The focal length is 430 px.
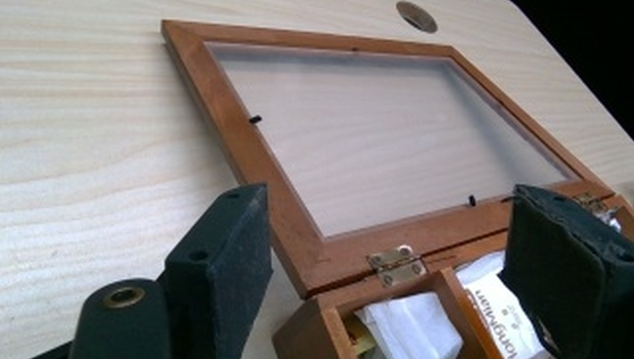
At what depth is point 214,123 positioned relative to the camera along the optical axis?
0.212 m

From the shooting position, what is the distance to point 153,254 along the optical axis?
0.633 feet

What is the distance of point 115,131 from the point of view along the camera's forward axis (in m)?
0.223

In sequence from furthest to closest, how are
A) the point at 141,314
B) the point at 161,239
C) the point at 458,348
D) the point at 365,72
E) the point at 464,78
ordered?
the point at 464,78, the point at 365,72, the point at 161,239, the point at 458,348, the point at 141,314

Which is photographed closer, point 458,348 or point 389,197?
point 458,348

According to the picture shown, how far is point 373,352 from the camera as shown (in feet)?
0.552

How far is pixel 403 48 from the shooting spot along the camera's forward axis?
355 millimetres

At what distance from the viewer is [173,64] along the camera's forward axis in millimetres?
266

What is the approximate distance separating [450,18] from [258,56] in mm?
280

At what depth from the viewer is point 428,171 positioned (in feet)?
0.993

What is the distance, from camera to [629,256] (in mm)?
65

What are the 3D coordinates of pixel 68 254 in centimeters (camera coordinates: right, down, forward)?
(-9.9, 3.0, 18.0)

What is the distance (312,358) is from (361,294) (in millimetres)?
30

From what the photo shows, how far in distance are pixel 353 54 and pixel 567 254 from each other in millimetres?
285

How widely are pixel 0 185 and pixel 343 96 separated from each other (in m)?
0.206

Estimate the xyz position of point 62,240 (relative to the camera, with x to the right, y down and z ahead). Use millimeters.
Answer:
(-103, 25, 182)

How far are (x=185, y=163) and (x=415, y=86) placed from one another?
213 millimetres

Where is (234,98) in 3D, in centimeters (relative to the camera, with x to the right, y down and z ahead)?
(-4.2, -4.2, 23.0)

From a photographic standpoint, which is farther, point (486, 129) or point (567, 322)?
point (486, 129)

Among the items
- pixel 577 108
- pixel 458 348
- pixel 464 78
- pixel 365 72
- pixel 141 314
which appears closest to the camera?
pixel 141 314

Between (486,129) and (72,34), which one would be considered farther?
(486,129)

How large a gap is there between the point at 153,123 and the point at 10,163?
0.211 feet

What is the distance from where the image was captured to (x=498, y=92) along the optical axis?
35.7cm
